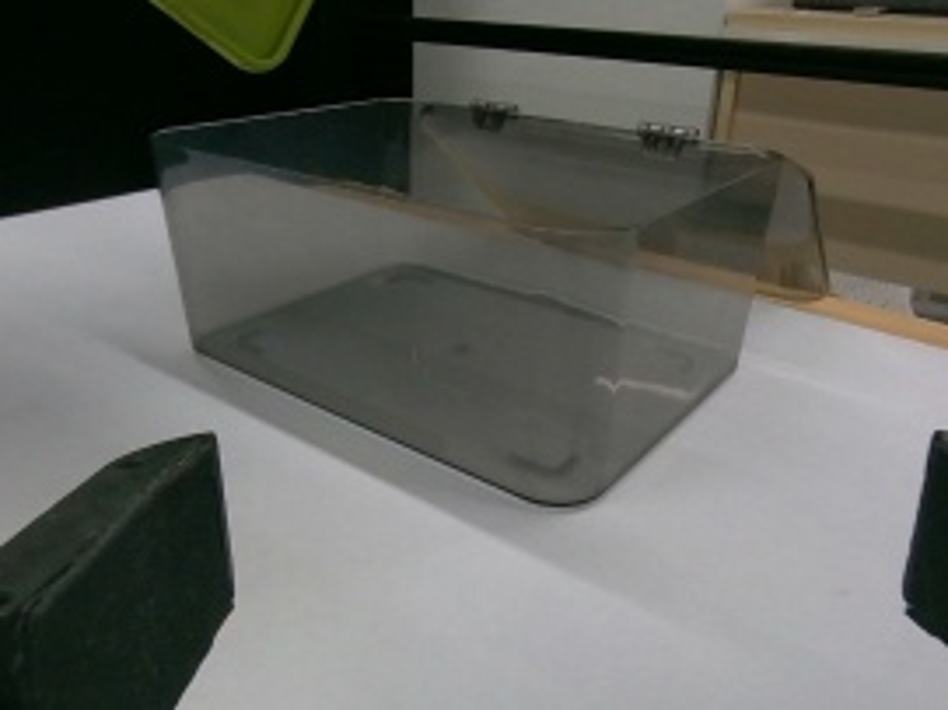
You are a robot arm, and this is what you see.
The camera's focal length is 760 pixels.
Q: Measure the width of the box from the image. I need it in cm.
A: Approx. 25.6 centimetres
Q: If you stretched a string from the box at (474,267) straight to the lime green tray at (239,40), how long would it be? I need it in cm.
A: Approx. 16.9 centimetres
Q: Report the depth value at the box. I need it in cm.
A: Approx. 23.9 centimetres
